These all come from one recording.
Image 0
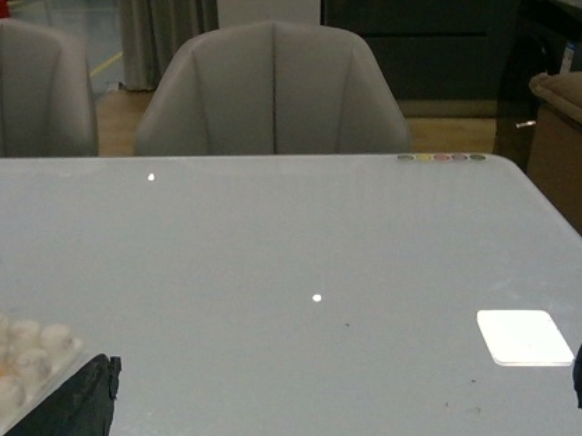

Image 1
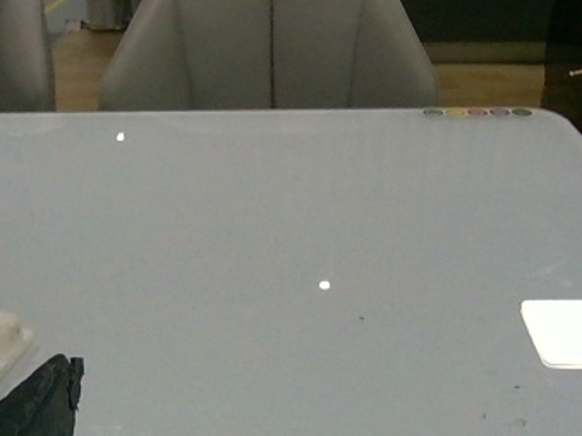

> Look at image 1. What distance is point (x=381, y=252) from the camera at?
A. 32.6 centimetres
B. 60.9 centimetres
B.
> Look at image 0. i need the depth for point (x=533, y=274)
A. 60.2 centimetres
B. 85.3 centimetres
A.
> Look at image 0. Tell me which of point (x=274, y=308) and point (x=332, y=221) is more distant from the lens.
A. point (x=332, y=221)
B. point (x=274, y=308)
A.
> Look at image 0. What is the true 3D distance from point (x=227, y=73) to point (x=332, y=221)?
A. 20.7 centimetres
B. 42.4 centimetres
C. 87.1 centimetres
B.
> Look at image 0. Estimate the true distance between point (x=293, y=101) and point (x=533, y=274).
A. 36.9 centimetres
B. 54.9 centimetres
B.
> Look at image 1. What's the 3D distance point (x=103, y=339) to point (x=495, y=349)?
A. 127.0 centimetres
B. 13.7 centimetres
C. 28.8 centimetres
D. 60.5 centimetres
C.
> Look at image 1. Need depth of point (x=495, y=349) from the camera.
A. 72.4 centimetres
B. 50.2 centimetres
B.
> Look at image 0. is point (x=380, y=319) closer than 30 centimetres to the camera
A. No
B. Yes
A.
